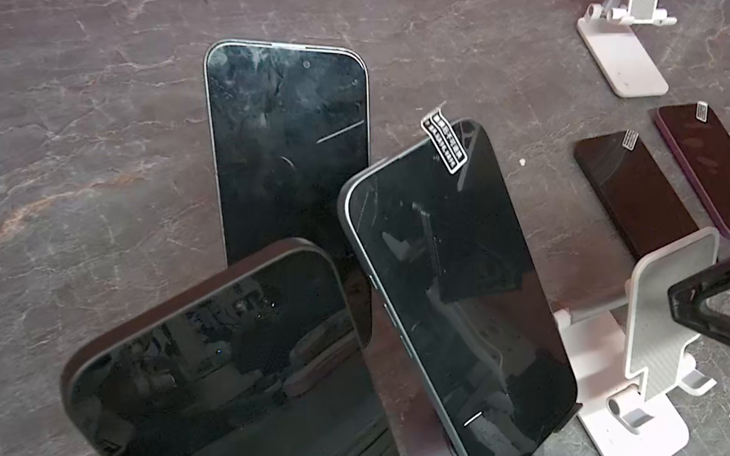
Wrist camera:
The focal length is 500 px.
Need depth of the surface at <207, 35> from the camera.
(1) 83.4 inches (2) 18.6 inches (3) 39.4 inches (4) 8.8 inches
(2)
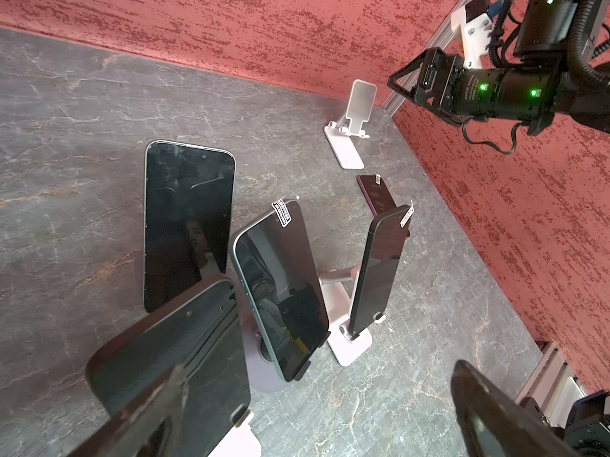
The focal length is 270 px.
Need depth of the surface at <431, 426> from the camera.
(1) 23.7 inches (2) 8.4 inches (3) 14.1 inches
(3)
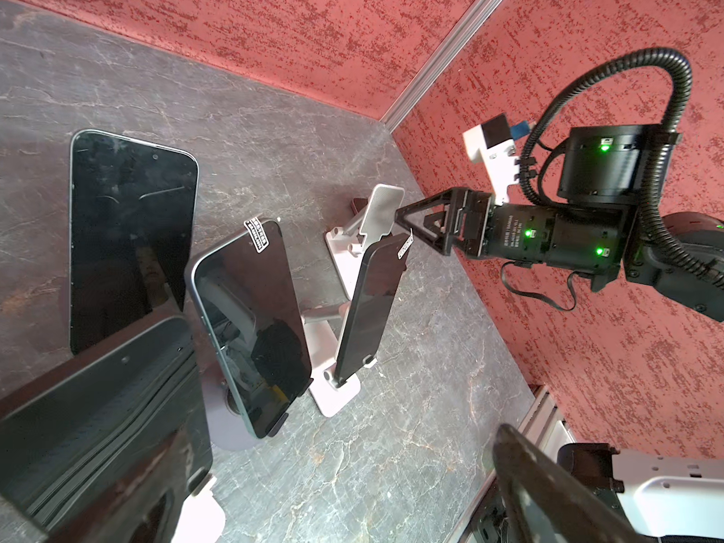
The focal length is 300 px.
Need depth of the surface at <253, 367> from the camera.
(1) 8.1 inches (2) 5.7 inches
(1)
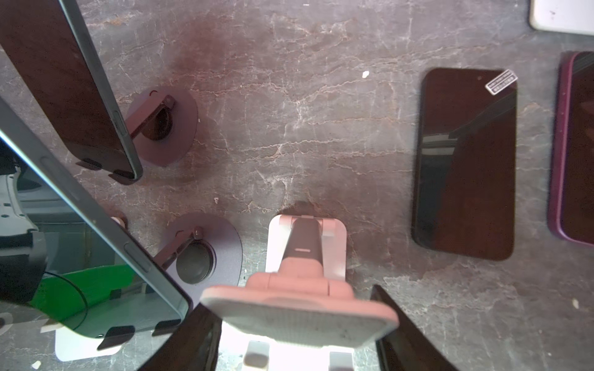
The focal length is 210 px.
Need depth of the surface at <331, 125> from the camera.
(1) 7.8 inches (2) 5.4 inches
(1)
